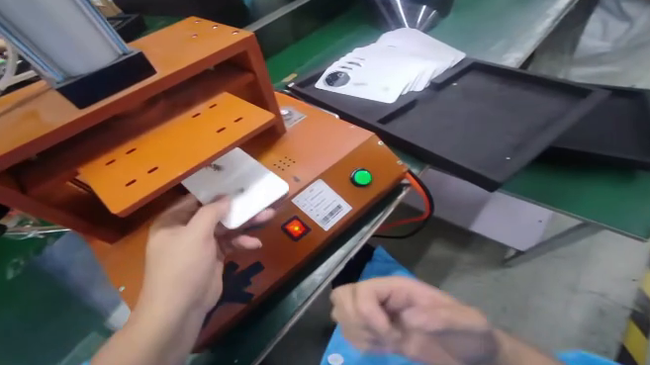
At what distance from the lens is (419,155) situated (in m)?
0.510

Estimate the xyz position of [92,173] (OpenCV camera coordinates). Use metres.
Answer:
(-0.192, -0.008, 0.237)

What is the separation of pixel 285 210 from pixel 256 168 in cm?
8.8

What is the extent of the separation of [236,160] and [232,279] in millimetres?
168

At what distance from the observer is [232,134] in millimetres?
255

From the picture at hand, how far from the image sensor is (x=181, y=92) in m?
0.289

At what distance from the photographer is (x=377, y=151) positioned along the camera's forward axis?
16.99 inches

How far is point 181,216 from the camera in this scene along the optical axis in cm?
27.5

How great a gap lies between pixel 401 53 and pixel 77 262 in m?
0.752

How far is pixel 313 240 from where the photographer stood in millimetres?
398

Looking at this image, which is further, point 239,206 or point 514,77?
point 514,77

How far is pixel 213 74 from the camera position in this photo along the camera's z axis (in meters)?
0.313

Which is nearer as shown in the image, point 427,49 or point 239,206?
point 239,206

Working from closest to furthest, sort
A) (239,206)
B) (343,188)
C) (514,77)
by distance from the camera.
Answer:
(239,206), (343,188), (514,77)

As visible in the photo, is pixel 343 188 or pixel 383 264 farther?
pixel 383 264

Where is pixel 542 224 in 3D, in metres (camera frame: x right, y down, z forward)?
(0.679, 0.163, 1.179)

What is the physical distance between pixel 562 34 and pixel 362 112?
0.995 metres

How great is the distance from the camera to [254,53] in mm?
287

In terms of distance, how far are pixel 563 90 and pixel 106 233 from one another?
74.4cm

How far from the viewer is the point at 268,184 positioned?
0.985 feet

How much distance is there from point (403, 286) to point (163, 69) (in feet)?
1.031

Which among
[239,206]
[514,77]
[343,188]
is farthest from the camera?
[514,77]

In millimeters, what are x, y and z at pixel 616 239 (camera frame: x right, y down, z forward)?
(946, 231, 1274)
